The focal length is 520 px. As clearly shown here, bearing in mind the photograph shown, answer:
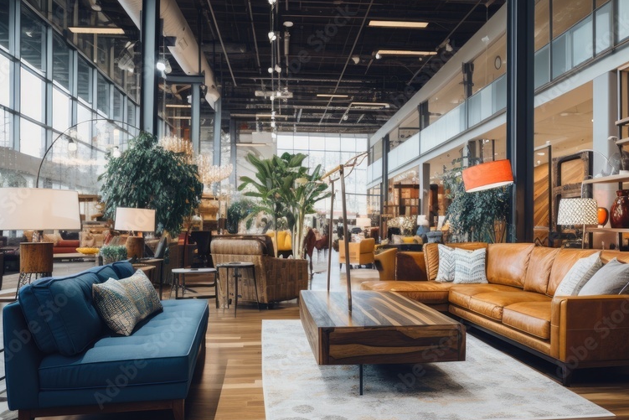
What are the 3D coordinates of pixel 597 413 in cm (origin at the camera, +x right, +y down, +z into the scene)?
(152, 109, 268)

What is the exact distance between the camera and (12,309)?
247 centimetres

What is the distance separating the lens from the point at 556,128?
12491 mm

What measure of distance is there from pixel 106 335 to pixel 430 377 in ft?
6.63

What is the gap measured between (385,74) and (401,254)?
12565mm

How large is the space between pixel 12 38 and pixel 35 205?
887 centimetres

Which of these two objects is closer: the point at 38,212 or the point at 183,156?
the point at 38,212

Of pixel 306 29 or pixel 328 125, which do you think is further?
pixel 328 125

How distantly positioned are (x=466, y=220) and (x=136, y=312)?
4.60 meters

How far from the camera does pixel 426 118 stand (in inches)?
700

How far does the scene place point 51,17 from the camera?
448 inches

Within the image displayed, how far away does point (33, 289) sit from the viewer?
2.49 m

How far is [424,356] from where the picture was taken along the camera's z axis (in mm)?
3007

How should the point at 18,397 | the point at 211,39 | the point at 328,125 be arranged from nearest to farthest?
the point at 18,397 → the point at 211,39 → the point at 328,125

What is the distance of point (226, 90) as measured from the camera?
1951 cm

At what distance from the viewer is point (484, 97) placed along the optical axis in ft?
40.5

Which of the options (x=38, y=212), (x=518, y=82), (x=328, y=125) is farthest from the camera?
(x=328, y=125)

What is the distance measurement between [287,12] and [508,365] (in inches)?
403

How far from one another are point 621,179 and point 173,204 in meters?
5.55

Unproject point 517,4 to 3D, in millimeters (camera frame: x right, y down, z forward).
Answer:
(2424, -2451, 6151)

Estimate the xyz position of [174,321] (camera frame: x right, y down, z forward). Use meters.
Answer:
(-0.88, 0.71, 3.38)

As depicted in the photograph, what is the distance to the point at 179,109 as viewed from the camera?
18956mm

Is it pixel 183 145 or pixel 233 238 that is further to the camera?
pixel 183 145
